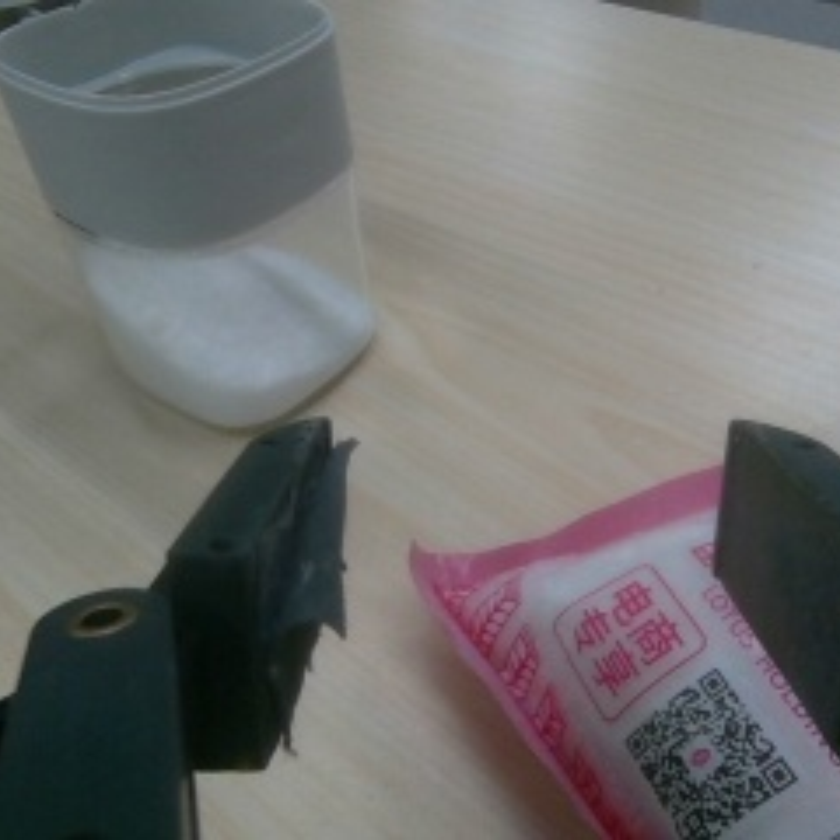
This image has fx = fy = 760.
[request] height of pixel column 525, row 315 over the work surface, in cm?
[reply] It's 0.0 cm up.
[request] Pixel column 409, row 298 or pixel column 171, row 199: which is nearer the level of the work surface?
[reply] Pixel column 409, row 298 is lower.
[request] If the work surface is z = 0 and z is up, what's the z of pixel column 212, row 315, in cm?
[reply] Its height is 4.3 cm.
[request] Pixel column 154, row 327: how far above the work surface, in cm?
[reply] Its height is 3.8 cm.
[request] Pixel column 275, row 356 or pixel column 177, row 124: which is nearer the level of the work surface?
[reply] Pixel column 275, row 356 is lower.
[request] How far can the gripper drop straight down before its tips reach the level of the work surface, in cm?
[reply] The drop is 8.4 cm.
